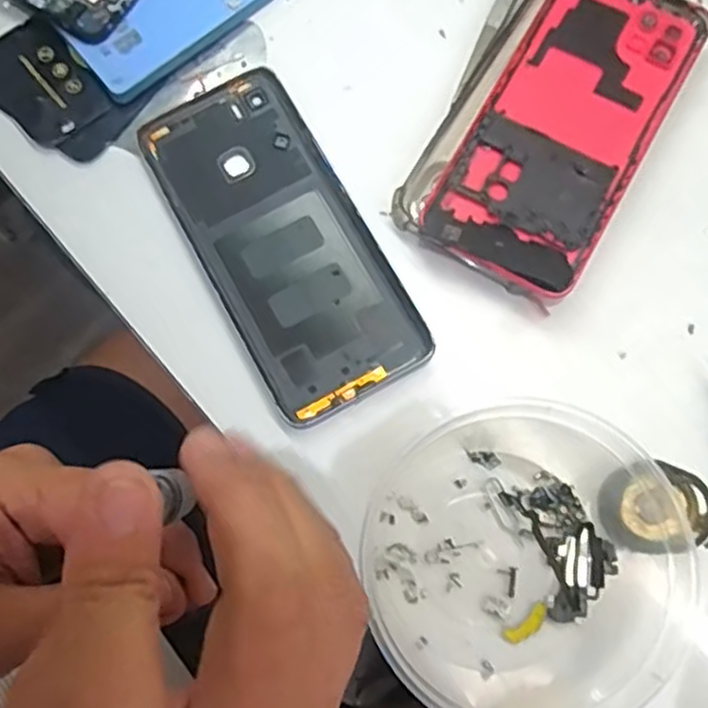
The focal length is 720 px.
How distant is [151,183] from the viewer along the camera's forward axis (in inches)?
13.54

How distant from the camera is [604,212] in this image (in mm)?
335

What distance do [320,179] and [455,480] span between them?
155 mm

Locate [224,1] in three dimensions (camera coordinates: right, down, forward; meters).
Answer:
(-0.064, -0.173, 0.361)

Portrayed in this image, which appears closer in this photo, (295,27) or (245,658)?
(245,658)

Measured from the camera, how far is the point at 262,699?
150 mm

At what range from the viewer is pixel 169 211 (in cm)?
34.5

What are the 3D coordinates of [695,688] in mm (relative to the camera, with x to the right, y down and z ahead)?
(145, 143, 306)

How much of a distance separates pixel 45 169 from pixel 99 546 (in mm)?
257

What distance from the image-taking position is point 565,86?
1.159ft

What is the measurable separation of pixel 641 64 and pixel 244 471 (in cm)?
29.6

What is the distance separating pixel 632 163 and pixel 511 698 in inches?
9.57

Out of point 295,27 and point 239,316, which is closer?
point 239,316

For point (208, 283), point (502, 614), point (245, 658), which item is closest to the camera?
point (245, 658)

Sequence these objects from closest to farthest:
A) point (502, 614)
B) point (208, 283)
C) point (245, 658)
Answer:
point (245, 658) → point (502, 614) → point (208, 283)

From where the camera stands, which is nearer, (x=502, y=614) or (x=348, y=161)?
(x=502, y=614)

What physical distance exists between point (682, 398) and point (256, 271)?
206 millimetres

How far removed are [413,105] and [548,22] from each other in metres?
0.078

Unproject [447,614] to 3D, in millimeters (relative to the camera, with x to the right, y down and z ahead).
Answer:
(40, 112, 307)

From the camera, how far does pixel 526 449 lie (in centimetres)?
32.3

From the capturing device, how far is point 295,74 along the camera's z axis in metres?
0.363

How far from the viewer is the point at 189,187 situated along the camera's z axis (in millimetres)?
347

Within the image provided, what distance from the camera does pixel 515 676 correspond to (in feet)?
0.986
